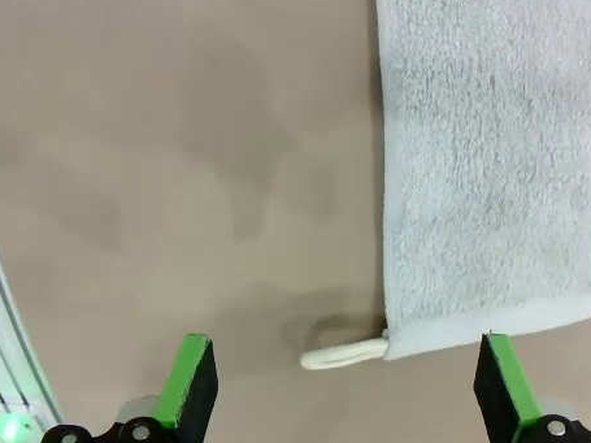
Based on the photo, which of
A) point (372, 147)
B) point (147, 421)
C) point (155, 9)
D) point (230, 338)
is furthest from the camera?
point (230, 338)

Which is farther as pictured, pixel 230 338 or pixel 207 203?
pixel 230 338

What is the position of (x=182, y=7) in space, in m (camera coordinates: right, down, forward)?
(-0.039, -0.072, 0.144)

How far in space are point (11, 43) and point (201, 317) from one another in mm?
132

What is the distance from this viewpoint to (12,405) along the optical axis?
38.2 cm

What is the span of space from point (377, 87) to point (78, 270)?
5.37 inches

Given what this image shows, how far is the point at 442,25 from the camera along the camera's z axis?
150mm

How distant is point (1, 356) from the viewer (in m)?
0.359

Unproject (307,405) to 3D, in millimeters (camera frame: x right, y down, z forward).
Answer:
(5, 87, 211)

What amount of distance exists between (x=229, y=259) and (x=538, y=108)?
0.134m

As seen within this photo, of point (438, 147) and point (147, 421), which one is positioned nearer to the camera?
point (147, 421)

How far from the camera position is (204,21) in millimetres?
147

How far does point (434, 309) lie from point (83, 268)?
0.148 meters

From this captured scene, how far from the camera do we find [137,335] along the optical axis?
0.630 feet

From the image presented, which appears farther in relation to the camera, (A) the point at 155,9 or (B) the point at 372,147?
(B) the point at 372,147

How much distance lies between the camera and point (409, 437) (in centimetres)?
22.4

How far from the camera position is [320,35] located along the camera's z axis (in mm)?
151

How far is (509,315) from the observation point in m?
0.198

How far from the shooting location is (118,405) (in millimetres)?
207

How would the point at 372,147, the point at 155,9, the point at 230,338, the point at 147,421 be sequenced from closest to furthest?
the point at 147,421
the point at 155,9
the point at 372,147
the point at 230,338

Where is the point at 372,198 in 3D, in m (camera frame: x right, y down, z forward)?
(0.028, -0.009, 0.173)

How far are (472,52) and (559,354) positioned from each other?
0.159 metres

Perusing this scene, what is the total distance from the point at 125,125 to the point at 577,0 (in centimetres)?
17.7
